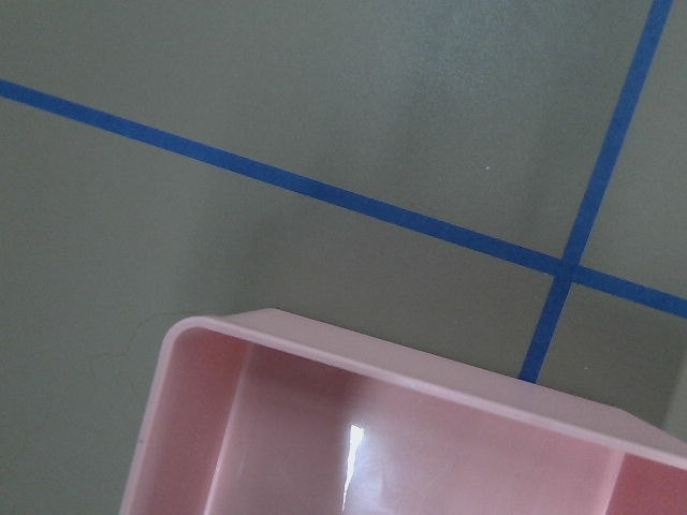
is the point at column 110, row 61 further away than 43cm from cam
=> nope
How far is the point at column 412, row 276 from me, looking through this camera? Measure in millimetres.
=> 286mm, roughly.
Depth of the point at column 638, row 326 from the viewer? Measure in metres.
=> Estimated at 0.275m.
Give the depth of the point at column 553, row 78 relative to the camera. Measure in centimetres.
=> That's 27.4cm.
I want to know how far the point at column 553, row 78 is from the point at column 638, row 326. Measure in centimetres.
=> Approximately 14.5cm.
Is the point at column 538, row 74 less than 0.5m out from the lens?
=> yep
